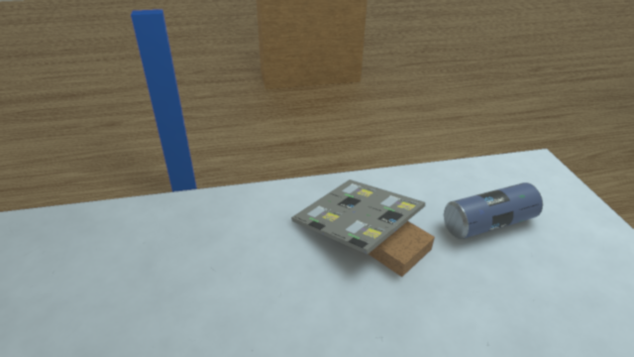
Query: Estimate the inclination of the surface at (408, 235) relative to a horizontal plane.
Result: 0 deg
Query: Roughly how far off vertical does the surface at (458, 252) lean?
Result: 90 deg
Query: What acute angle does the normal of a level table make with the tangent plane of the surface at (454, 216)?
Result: 0 deg
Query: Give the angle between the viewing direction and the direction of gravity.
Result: 52 deg
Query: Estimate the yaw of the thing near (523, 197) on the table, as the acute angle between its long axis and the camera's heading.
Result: 69 deg
